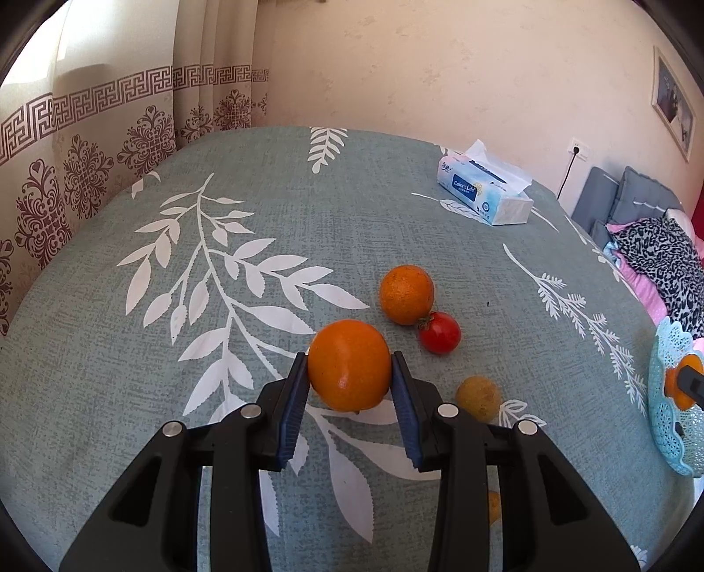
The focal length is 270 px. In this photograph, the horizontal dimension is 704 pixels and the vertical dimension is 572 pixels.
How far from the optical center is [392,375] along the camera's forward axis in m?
0.11

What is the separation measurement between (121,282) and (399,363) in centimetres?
20.6

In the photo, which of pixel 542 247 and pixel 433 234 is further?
pixel 542 247

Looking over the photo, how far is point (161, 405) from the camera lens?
0.370 feet

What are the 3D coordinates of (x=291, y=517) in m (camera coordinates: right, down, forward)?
(-0.026, 0.103, 0.089)

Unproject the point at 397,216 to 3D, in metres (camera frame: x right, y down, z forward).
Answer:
(0.050, -0.077, 0.272)

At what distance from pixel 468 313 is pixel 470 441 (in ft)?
0.48

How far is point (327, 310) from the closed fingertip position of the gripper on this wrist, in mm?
54

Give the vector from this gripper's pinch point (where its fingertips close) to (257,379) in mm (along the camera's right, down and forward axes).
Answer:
(-50, 14, 7)

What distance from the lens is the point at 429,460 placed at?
2.48 inches

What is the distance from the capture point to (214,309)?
0.16m

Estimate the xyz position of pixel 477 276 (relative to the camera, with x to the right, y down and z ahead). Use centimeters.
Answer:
(11.6, -1.3, 22.7)

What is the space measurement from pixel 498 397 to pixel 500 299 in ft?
0.37

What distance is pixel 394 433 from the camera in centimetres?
12.7

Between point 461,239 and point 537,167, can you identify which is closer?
point 461,239

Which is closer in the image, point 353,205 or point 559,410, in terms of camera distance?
point 559,410

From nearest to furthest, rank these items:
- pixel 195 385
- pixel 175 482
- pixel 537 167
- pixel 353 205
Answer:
pixel 175 482
pixel 195 385
pixel 353 205
pixel 537 167

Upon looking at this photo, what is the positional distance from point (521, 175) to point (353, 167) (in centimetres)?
23.7

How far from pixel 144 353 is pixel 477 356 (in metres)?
0.22

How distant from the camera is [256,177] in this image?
0.30 metres

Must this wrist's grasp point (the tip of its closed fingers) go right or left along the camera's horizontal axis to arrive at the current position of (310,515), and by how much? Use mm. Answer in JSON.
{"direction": "left", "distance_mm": 17}

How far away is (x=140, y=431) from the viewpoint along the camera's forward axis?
98 mm

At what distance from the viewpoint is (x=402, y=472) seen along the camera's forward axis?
11.2cm

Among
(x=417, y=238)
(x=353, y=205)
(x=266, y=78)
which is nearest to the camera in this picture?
(x=417, y=238)

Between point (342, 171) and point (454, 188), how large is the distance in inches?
6.25

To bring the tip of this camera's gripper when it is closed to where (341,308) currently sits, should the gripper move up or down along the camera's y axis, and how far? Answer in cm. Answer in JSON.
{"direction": "up", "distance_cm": 2.3}

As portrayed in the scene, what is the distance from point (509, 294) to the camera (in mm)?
216
